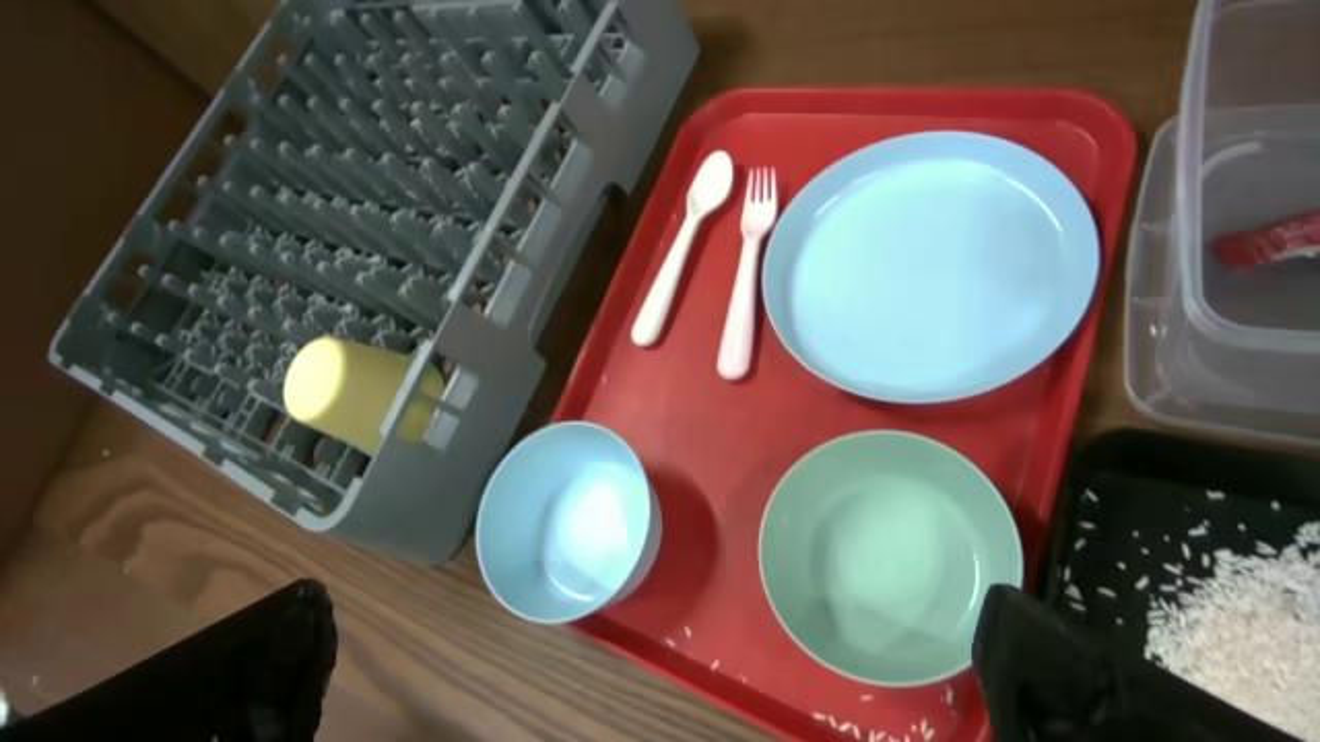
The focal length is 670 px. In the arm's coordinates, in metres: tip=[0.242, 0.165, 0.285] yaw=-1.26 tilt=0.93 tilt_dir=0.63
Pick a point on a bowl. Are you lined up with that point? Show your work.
Bowl: pixel (892, 545)
Where the gripper would land, going straight down: (870, 663)
Error right in the picture ≈ 0.015 m
Error up in the picture ≈ 0.059 m
Picture right, in the arm's axes = (cos(yaw), sin(yaw)) = (cos(-1.26), sin(-1.26)) = (0.306, -0.952)
Picture up, in the arm's axes = (-sin(yaw), cos(yaw)) = (0.952, 0.306)
Move = error right × picture right + error up × picture up = 0.015 × (0.306, -0.952) + 0.059 × (0.952, 0.306) = (0.061, 0.004) m
Target = tip + move = (0.242, 0.165) + (0.061, 0.004) = (0.303, 0.169) m
Distance to move = √(0.061² + 0.004²) = 0.061 m
Lined up (within 0.02 m)? 0.061 ≥ 0.02, so no
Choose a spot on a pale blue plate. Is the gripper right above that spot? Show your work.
Pale blue plate: pixel (933, 271)
Where the gripper would land, going straight down: (870, 663)
Error right in the picture ≈ 0.062 m
Error up in the picture ≈ 0.219 m
Picture right, in the arm's axes = (cos(yaw), sin(yaw)) = (cos(-1.26), sin(-1.26)) = (0.306, -0.952)
Picture up, in the arm's axes = (-sin(yaw), cos(yaw)) = (0.952, 0.306)
Move = error right × picture right + error up × picture up = 0.062 × (0.306, -0.952) + 0.219 × (0.952, 0.306) = (0.227, 0.008) m
Target = tip + move = (0.242, 0.165) + (0.227, 0.008) = (0.469, 0.173) m
Distance to move = √(0.227² + 0.008²) = 0.227 m
Lined up (within 0.02 m)? 0.227 ≥ 0.02, so no
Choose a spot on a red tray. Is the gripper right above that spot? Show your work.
Red tray: pixel (722, 433)
Where the gripper would land, going straight down: (870, 663)
Error right in the picture ≈ -0.077 m
Error up in the picture ≈ 0.135 m
Picture right, in the arm's axes = (cos(yaw), sin(yaw)) = (cos(-1.26), sin(-1.26)) = (0.306, -0.952)
Picture up, in the arm's axes = (-sin(yaw), cos(yaw)) = (0.952, 0.306)
Move = error right × picture right + error up × picture up = -0.077 × (0.306, -0.952) + 0.135 × (0.952, 0.306) = (0.105, 0.115) m
Target = tip + move = (0.242, 0.165) + (0.105, 0.115) = (0.347, 0.280) m
Distance to move = √(0.105² + 0.115²) = 0.156 m
Lined up (within 0.02 m)? 0.156 ≥ 0.02, so no
